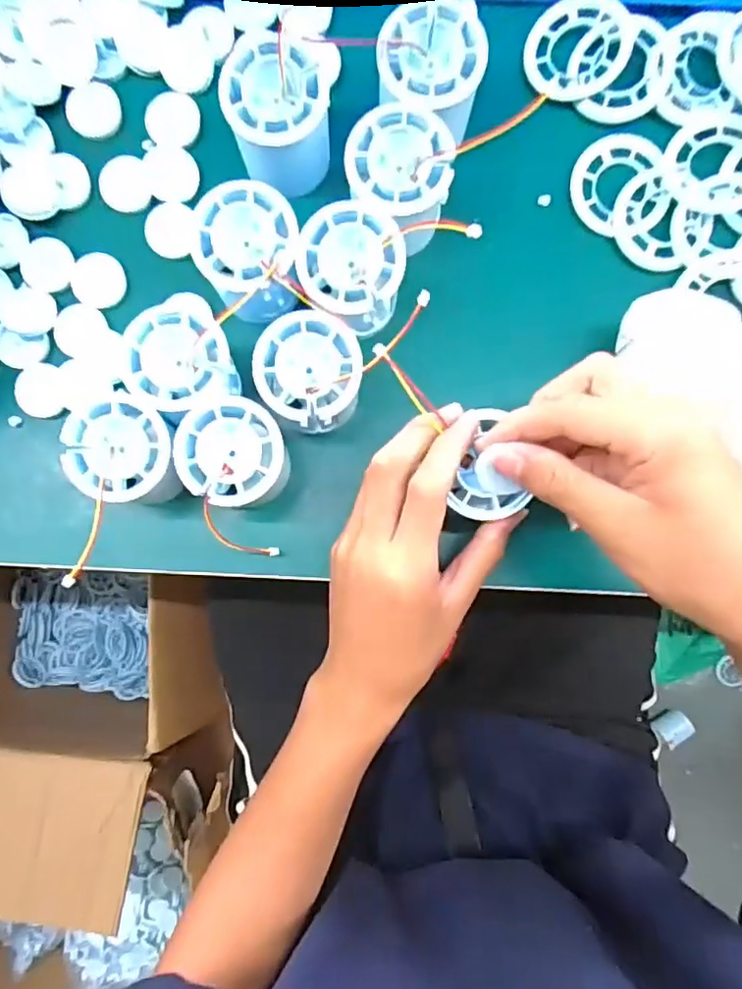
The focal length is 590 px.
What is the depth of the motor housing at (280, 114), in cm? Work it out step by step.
Endpoints: (274, 31), (274, 188)
True size ≈ 8.5 cm
Apparent size = 188 - 31 = 157 px
Depth = focal length × true size / apparent size = 590 × 8.5 / 157 = 31.9 cm
